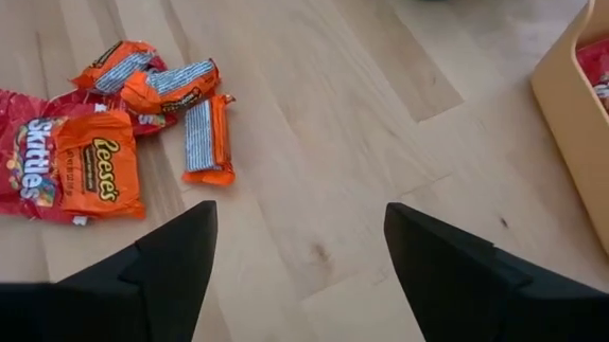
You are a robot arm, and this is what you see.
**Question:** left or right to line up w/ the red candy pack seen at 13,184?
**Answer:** left

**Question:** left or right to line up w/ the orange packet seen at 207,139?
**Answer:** left

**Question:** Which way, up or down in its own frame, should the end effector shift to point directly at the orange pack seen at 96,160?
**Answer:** down

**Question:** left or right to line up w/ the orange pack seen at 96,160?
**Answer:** left

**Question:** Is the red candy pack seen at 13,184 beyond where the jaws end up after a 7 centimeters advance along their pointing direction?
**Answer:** yes

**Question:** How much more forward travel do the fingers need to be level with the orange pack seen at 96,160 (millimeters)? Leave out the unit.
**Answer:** 113

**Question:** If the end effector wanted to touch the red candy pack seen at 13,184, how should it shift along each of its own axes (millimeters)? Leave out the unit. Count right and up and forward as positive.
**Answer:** [-176, -39, 99]

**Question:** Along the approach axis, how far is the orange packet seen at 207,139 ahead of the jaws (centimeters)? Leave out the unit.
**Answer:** 13.0

